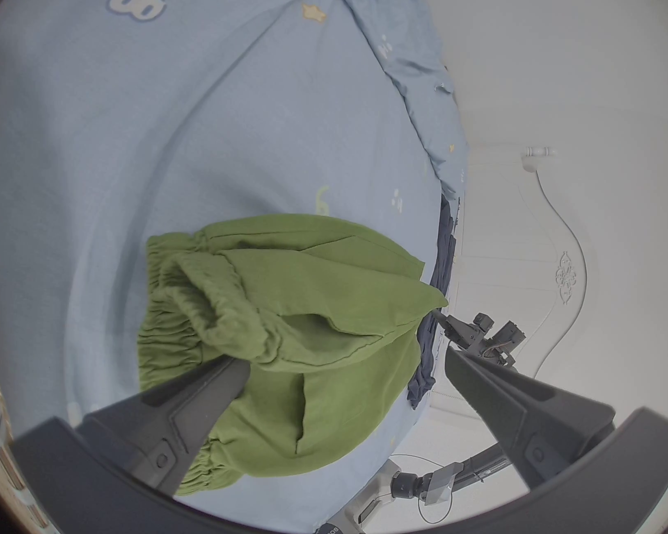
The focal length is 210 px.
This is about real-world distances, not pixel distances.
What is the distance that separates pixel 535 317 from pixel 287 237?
106.0cm

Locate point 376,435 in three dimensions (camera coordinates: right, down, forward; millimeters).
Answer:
(87, 379, 403)

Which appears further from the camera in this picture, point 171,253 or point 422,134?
point 422,134

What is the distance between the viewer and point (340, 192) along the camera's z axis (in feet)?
0.731

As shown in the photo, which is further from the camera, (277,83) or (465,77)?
(465,77)

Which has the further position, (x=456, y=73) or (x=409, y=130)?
(x=456, y=73)

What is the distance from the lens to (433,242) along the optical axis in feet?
1.928

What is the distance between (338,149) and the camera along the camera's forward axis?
0.211m

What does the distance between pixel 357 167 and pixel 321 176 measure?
69 millimetres

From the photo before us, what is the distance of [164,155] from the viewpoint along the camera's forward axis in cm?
9.2

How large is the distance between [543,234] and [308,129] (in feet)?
3.689

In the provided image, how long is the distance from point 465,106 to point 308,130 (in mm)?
1676

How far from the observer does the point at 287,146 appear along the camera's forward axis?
6.26 inches

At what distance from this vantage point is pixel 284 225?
153 millimetres

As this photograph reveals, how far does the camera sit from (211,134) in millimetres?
111

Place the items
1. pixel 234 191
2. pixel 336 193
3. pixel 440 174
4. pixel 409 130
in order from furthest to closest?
pixel 440 174 → pixel 409 130 → pixel 336 193 → pixel 234 191

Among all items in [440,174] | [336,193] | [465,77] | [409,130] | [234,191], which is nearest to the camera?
[234,191]

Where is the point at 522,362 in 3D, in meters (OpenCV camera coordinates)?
(0.789, 0.429, 0.664)

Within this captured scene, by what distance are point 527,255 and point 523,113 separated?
102.3 cm

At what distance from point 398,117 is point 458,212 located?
0.845 m

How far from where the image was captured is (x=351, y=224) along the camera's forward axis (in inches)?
8.82

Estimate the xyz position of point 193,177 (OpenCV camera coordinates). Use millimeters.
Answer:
(-86, -52, 109)

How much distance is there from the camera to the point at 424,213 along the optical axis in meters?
0.490
